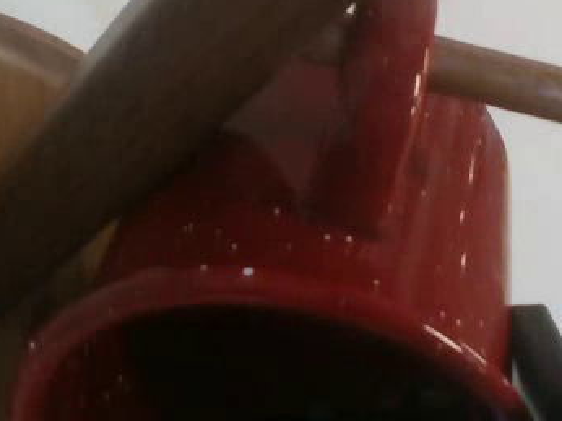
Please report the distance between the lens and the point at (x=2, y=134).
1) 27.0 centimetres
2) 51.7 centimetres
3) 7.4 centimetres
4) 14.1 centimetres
1
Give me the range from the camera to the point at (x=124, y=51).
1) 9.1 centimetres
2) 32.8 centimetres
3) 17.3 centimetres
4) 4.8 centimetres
3
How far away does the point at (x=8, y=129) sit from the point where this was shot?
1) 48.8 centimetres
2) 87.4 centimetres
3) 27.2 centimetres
3
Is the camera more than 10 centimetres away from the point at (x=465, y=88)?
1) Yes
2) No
1
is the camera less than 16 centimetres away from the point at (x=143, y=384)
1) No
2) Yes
1
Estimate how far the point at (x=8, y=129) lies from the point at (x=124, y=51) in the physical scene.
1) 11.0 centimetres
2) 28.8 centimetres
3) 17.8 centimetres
1
